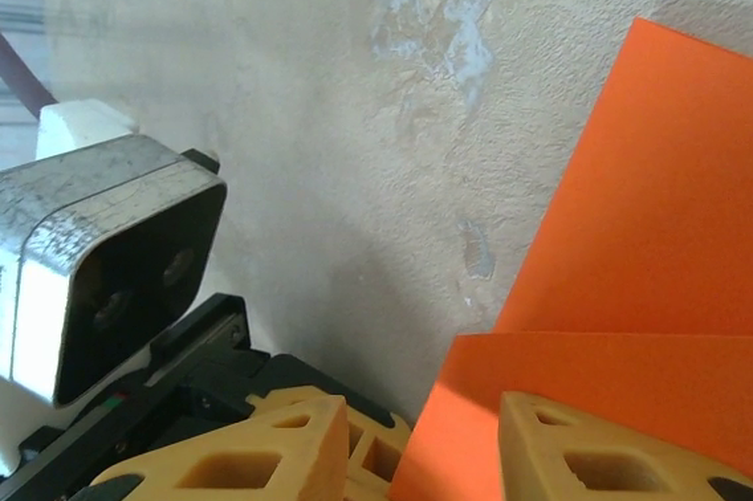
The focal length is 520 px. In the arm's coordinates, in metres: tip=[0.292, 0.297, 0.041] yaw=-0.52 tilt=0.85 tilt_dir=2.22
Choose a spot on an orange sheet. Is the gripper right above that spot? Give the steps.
Orange sheet: pixel (696, 219)
Going straight down, the gripper lands at: (465, 397)
Offset right in the image: about 0.035 m
Offset up in the image: about 0.037 m
Image right, in the arm's axes = (cos(yaw), sin(yaw)) = (cos(-0.52), sin(-0.52)) = (0.868, -0.497)
Image up, in the arm's axes = (-sin(yaw), cos(yaw)) = (0.497, 0.868)
Move = offset right * image right + offset up * image up = 0.035 * (0.868, -0.497) + 0.037 * (0.497, 0.868) = (0.049, 0.015) m
Goal = tip + move = (0.292, 0.297) + (0.049, 0.015) = (0.341, 0.312) m
Length of the move = sqrt(0.049^2 + 0.015^2) = 0.051 m
Lined up (within 0.02 m)? 0.051 >= 0.02, so no
